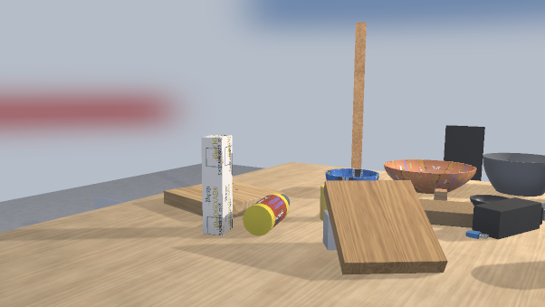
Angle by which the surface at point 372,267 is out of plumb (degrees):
27
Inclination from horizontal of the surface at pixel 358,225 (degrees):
28
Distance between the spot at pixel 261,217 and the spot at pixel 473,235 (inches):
14
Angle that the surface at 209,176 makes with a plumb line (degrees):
0
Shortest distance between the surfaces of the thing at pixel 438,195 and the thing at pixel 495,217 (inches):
6
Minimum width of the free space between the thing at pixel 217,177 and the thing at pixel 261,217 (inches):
1
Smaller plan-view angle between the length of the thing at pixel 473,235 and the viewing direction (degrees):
54
